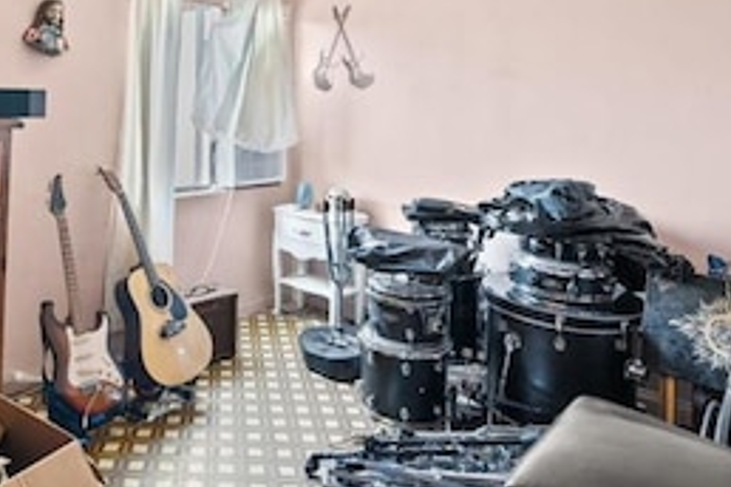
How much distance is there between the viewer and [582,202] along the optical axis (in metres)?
2.69

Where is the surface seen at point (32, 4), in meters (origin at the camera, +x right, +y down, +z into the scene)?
(-1.43, -1.01, 2.39)

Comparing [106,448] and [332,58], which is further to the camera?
[332,58]

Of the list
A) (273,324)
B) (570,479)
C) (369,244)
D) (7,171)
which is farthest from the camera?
(273,324)

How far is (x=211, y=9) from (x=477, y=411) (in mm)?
2281

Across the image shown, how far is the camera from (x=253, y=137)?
3194mm

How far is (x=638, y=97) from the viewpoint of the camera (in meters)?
3.07

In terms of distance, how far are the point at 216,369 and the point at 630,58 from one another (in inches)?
91.6

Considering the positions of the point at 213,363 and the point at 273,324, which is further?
the point at 273,324

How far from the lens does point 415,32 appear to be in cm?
355

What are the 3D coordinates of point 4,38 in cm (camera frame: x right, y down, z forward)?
(-151, -84, 232)

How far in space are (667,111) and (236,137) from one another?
1.89m

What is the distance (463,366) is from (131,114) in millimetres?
1807

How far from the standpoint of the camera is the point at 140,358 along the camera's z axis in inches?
104

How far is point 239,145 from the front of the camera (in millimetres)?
3341

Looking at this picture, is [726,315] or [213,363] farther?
[213,363]

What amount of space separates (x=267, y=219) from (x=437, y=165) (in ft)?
3.52

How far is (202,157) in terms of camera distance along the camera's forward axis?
3483 millimetres

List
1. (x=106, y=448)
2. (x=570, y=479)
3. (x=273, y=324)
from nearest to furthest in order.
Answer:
1. (x=570, y=479)
2. (x=106, y=448)
3. (x=273, y=324)

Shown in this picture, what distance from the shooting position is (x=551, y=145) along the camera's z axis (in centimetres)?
332

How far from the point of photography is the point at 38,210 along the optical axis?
2.62 meters

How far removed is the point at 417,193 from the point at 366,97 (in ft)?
2.04

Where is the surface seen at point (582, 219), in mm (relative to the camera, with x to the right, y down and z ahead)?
(749, -132, 2675)
